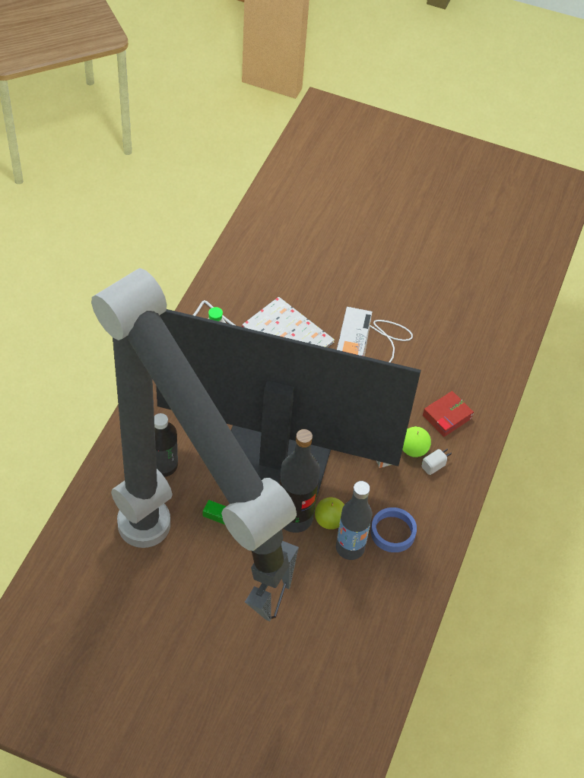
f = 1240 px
Q: Which is at a greater distance from the camera, the plug at pixel (435,461) or point (538,195)?
A: I think point (538,195).
Q: the depth at the bottle at pixel (166,445)?
A: 8.3 ft.
Q: What's the distance to the monitor at pixel (296,393) from the camera position?
A: Its depth is about 8.0 ft.
Q: What's the camera's distance to point (324,332)?
A: About 9.4 ft from the camera.
Q: need distance point (266,371) to the plug at pixel (435,461)
A: I get 1.5 ft.
Q: Which one is closer to the lens, point (218,683) or point (38,279), in this image?
A: The closer one is point (218,683).
Q: What is the depth value of point (148,536)?
A: About 8.2 ft.
